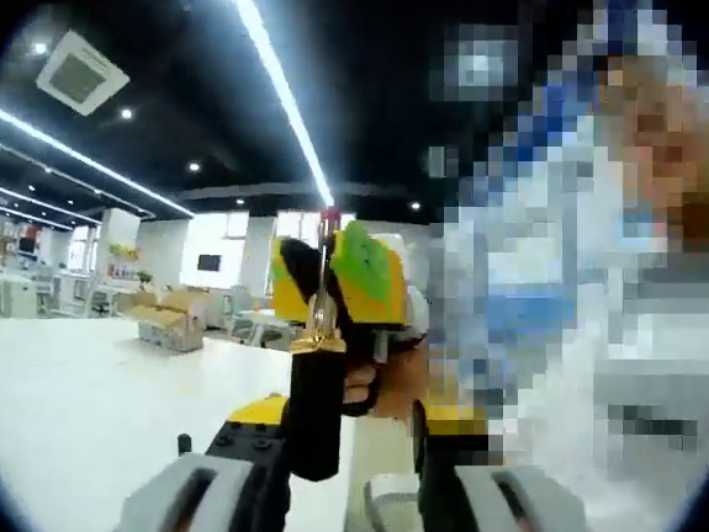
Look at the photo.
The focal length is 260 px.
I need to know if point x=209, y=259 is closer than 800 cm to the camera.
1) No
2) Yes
2) Yes
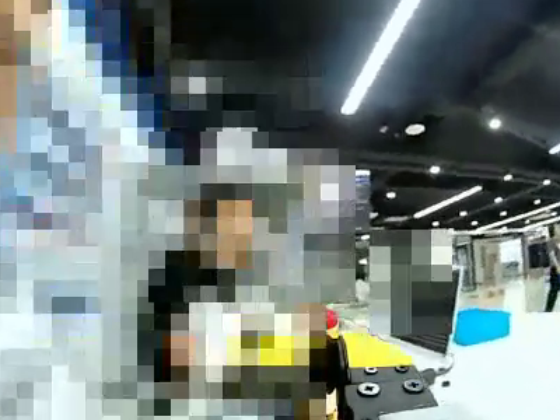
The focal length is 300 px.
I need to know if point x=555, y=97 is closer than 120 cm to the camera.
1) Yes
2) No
2) No
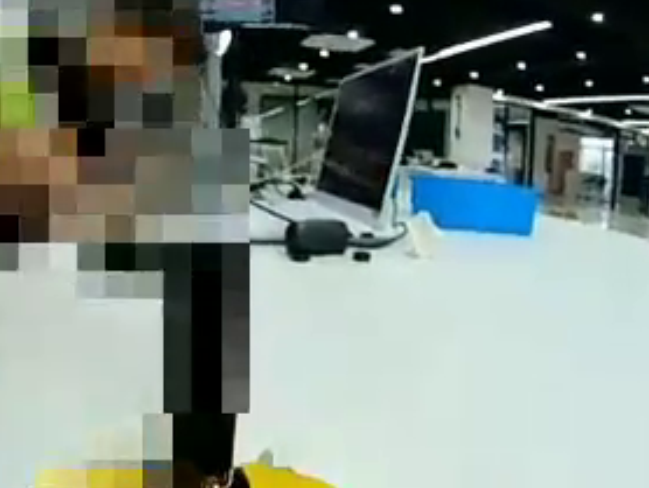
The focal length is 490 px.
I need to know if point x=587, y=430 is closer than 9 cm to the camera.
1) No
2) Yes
1) No
